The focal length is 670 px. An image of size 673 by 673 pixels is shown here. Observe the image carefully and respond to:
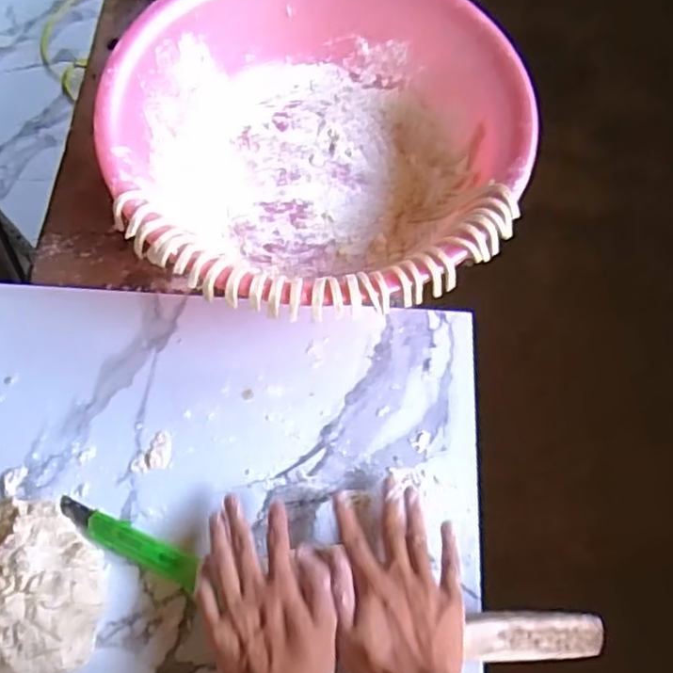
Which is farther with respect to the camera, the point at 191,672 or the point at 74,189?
the point at 74,189

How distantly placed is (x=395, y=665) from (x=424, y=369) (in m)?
0.28

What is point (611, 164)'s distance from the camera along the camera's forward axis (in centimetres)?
209.9

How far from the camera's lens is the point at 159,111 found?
718 mm

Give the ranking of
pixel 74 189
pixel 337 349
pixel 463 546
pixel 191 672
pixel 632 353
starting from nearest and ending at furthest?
1. pixel 191 672
2. pixel 463 546
3. pixel 337 349
4. pixel 74 189
5. pixel 632 353

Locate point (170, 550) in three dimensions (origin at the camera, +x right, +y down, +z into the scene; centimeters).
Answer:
(-14.3, 18.5, 56.5)

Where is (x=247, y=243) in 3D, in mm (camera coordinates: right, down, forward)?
(-96, -99, 719)

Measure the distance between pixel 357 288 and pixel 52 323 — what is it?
0.31 metres

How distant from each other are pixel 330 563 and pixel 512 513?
1203mm

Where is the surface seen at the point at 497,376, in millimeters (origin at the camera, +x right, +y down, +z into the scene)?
(411, 103, 1736)

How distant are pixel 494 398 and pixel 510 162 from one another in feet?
3.79

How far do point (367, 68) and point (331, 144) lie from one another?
4.24 inches

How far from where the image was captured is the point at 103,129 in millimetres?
631

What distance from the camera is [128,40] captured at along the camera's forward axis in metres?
0.68

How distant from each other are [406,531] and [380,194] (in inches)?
14.74

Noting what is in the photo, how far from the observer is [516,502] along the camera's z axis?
5.330ft

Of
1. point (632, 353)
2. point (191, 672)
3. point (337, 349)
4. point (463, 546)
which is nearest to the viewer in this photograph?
point (191, 672)

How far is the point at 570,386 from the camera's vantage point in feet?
5.63

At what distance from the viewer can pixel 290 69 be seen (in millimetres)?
811

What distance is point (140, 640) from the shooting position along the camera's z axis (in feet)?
1.78

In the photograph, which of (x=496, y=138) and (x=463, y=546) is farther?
(x=496, y=138)

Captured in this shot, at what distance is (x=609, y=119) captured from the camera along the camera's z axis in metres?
2.10

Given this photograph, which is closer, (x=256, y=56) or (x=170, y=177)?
(x=170, y=177)
